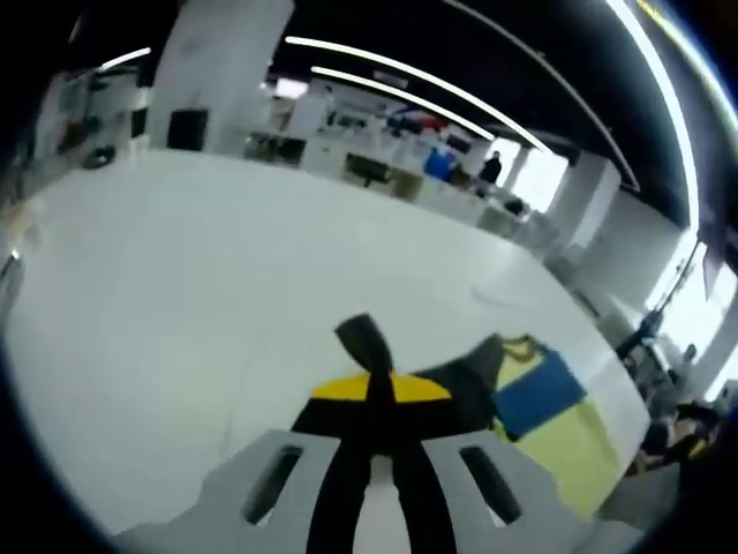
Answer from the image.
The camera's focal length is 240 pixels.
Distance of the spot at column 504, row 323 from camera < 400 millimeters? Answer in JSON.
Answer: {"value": false}
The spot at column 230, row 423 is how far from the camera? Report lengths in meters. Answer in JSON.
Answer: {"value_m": 0.172}
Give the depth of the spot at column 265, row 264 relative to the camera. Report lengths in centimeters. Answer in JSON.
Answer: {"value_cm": 38.6}
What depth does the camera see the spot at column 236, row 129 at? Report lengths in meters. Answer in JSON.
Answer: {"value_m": 2.079}
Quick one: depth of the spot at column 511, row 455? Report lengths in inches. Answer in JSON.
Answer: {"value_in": 1.8}
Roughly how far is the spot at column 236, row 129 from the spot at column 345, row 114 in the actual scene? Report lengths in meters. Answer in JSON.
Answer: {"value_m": 4.505}
